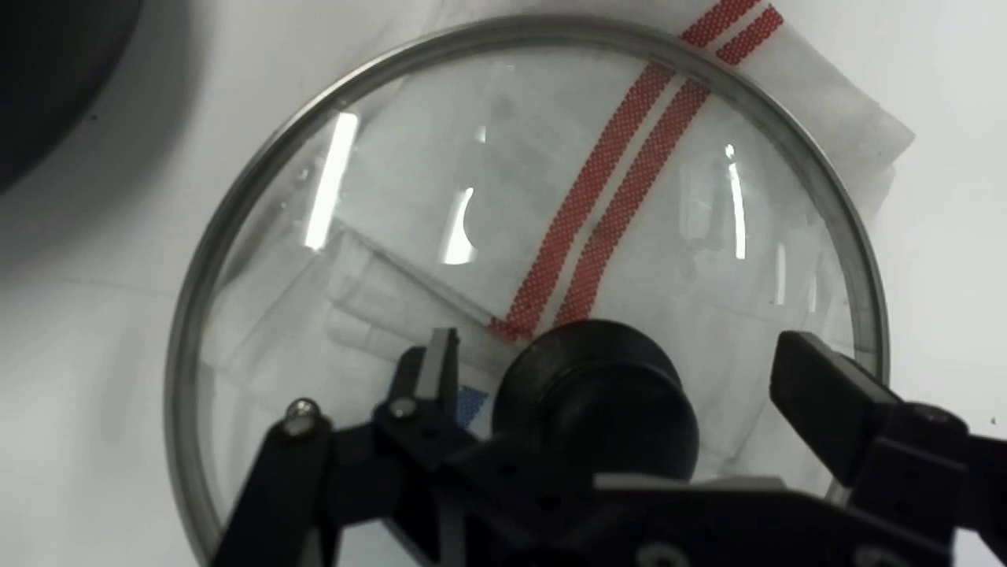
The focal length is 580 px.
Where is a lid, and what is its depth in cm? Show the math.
Location: (544, 176)
Endpoints: (178, 306), (863, 234)
Size in pixels = √((863 − 178)² + (306 − 234)²) = 689 px
Physical size ≈ 22.7 cm
Distance = focal length × physical size / size in pixels = 580 × 22.7 / 689 = 19.1 cm
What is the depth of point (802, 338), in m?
0.15
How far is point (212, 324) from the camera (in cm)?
18.7
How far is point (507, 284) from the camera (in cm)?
17.5
